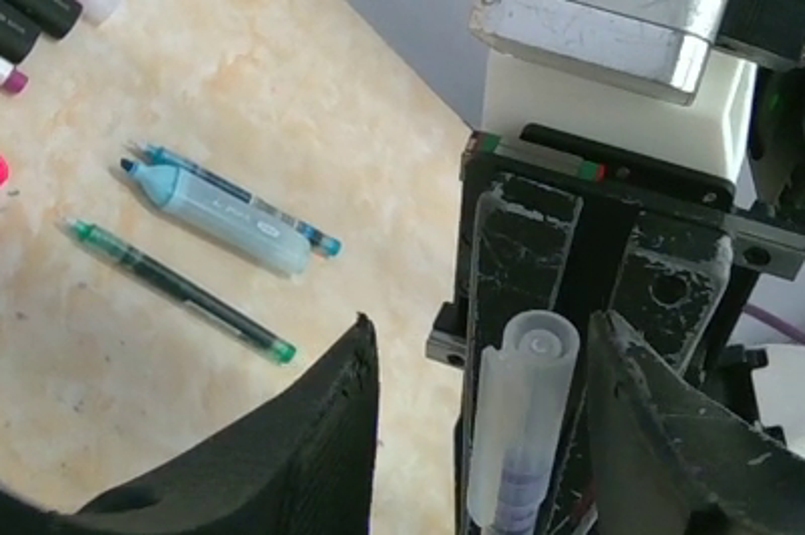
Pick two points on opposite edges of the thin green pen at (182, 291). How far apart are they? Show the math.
True size ≈ 11.7 cm
Edges: (68, 221), (291, 357)
Size in pixels = sqrt((291 - 68)^2 + (357 - 221)^2) = 261 px
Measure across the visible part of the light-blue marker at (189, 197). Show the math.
True size ≈ 10.2 cm
Edges: (121, 160), (306, 262)
Size in pixels = sqrt((306 - 121)^2 + (262 - 160)^2) = 211 px
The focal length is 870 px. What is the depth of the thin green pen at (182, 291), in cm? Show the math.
Depth = focal length * true size / size in pixels = 870 * 11.7 / 261 = 39.0 cm
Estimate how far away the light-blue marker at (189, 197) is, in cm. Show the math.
Depth = focal length * true size / size in pixels = 870 * 10.2 / 211 = 42.1 cm
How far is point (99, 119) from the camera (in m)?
0.401
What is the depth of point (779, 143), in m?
0.277
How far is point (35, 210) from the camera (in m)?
0.358
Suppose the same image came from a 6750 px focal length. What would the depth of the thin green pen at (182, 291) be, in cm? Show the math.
Depth = focal length * true size / size in pixels = 6750 * 11.7 / 261 = 302.6 cm
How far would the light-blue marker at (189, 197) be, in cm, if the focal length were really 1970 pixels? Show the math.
Depth = focal length * true size / size in pixels = 1970 * 10.2 / 211 = 95.2 cm
